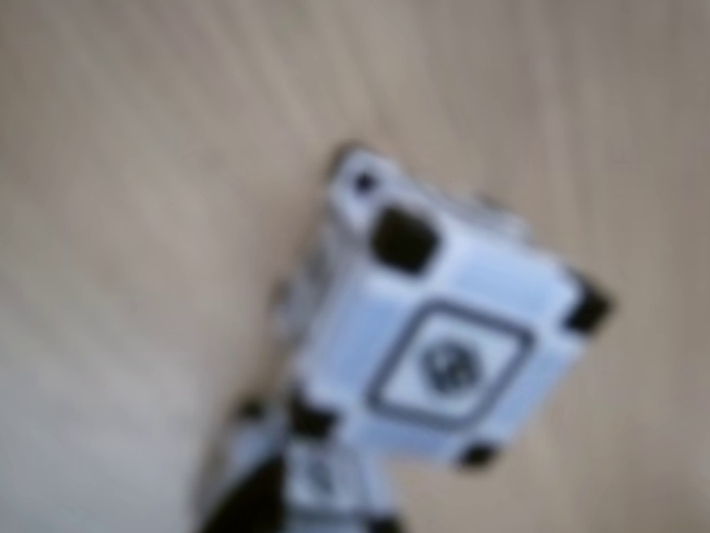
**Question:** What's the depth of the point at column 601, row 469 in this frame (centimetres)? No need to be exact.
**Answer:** Around 14 centimetres

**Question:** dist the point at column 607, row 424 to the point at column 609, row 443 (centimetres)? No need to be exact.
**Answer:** Around 1 centimetre

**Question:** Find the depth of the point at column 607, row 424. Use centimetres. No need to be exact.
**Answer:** Around 13 centimetres

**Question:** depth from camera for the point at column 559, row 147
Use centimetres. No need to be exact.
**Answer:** Around 10 centimetres

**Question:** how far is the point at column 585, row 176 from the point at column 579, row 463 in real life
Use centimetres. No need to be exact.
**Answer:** Around 12 centimetres

